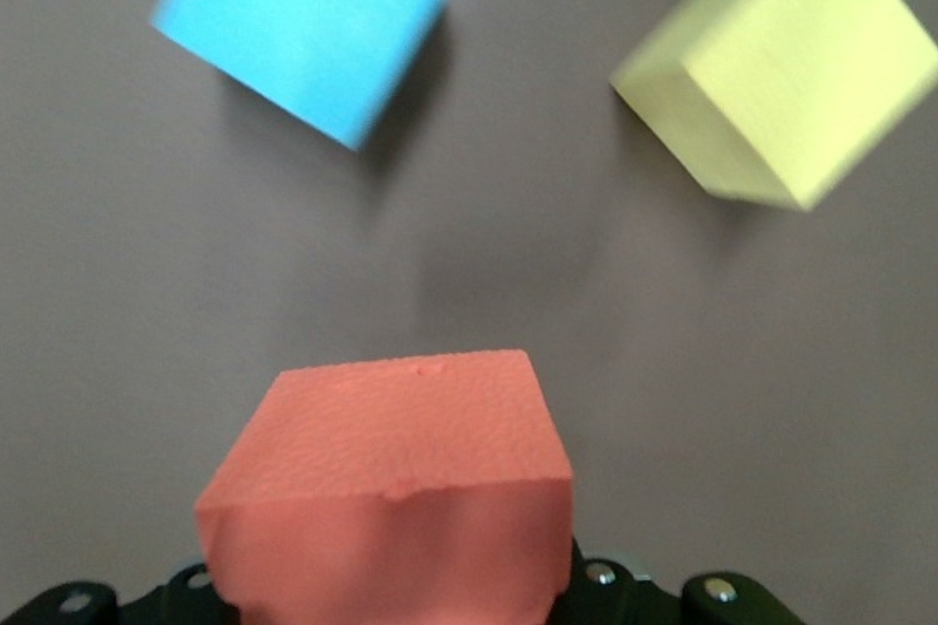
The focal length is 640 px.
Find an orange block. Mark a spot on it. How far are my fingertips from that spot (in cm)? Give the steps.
Where the fingertips would meet: at (415, 508), depth ≈ 16.4 cm
Orange block: at (385, 511), depth ≈ 9.8 cm
Ahead = object depth - fingertip depth = 9.8 - 16.4 = -6.6 cm
Right of the fingertips ≈ 0.0 cm
Down from the fingertips ≈ -2.4 cm
Straight-line distance = sqrt(ahead^2 + right^2 + down^2) = sqrt((-6.6)^2 + 0.0^2 + (-2.4)^2) = 7.0 cm
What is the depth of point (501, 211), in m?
0.245
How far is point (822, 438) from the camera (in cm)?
28.4
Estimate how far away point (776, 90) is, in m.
0.183
